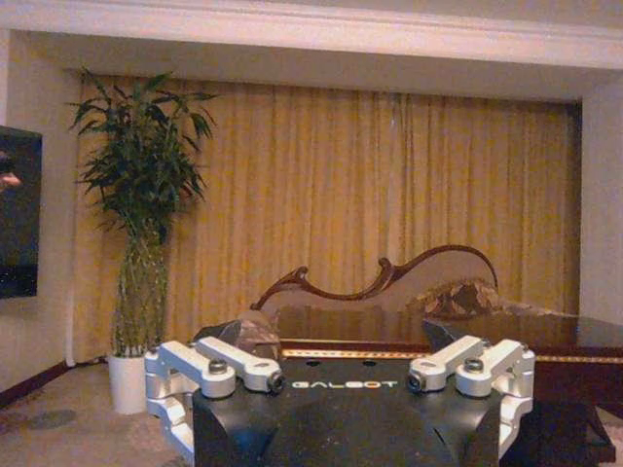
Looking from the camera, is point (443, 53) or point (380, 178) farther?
point (380, 178)

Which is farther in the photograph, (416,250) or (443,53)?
(416,250)

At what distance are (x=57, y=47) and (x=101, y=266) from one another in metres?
1.569

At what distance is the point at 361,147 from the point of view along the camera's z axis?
3.165 metres

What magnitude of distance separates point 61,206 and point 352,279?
231.1cm

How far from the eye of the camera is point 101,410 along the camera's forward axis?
2327mm

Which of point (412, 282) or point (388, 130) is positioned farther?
point (388, 130)

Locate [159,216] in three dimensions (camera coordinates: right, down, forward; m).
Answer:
(-0.976, -0.134, 2.413)

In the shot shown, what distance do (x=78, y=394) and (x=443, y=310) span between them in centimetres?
244.5

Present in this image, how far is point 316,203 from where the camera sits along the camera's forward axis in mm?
3136

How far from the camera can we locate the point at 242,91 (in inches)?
122.66

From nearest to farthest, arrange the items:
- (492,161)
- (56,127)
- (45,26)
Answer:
1. (45,26)
2. (56,127)
3. (492,161)

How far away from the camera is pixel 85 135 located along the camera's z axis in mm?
2998

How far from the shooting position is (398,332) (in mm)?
1122

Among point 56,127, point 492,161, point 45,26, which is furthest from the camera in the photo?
point 492,161

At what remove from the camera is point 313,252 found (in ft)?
10.286

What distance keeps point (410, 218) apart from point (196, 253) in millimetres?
1776

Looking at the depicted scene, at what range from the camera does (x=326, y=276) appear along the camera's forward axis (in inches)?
123.83

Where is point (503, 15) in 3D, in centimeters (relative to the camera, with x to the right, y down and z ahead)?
(116.9, -136.8, 233.0)

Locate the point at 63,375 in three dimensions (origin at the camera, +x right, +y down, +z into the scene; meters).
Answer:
(-1.880, 1.037, 2.850)

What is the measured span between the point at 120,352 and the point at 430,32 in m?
2.782

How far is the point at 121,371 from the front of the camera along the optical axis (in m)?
2.261

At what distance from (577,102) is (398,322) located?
10.000 feet
